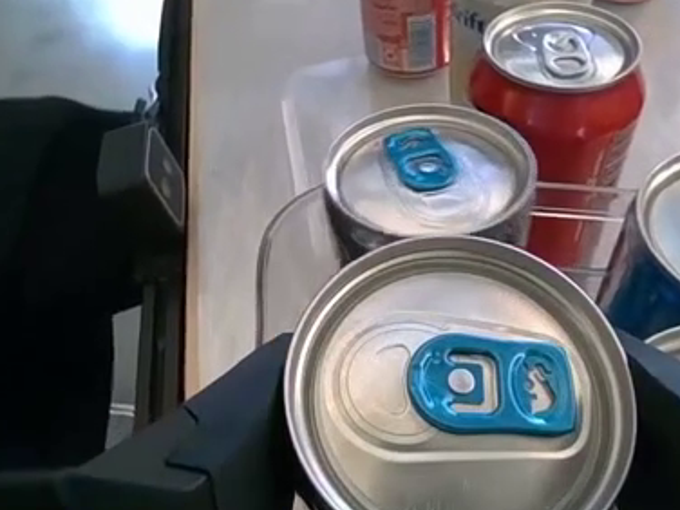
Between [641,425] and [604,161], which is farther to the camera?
[604,161]

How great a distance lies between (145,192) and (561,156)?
0.633 ft

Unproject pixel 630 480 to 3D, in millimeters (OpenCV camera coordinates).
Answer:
(41, 32, 80)

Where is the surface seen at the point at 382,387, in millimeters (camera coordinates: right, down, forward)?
(6, 19, 84)

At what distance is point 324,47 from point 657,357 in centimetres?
36.1

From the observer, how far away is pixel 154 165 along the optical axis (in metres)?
0.30

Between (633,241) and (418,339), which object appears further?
(633,241)

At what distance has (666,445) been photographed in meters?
0.07

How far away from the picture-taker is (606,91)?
18.3cm

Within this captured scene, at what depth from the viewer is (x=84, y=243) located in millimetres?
308

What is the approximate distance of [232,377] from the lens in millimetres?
86

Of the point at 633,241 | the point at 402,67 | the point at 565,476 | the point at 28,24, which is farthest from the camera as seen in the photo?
the point at 28,24

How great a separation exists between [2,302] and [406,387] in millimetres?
275

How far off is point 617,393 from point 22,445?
0.27 m

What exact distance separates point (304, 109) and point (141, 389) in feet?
0.63

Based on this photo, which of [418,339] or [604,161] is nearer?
[418,339]

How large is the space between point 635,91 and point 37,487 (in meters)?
0.20

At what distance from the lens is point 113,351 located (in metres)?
0.28

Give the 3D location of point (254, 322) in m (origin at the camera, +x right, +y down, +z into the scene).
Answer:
(-0.039, 0.031, 0.277)

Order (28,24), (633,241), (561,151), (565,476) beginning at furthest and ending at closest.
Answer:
(28,24) > (561,151) > (633,241) > (565,476)

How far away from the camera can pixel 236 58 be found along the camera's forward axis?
0.41m

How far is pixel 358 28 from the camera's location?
41.6 cm

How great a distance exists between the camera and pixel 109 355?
0.926ft
